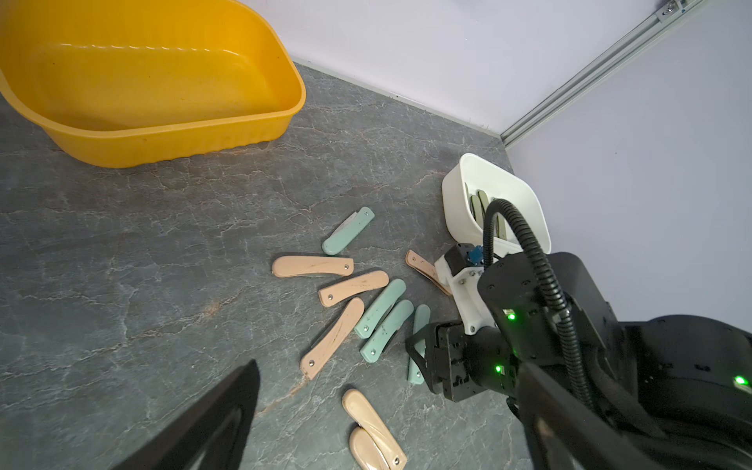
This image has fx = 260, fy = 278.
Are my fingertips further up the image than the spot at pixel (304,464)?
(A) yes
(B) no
A
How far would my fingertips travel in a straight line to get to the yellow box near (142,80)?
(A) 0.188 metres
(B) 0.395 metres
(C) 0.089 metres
B
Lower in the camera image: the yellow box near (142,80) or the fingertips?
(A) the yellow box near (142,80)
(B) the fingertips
B
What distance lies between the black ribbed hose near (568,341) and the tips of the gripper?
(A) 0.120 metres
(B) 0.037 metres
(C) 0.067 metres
A
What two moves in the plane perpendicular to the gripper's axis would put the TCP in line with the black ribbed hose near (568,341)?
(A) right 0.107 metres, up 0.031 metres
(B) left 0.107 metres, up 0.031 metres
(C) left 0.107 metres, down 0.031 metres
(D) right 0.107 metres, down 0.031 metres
D
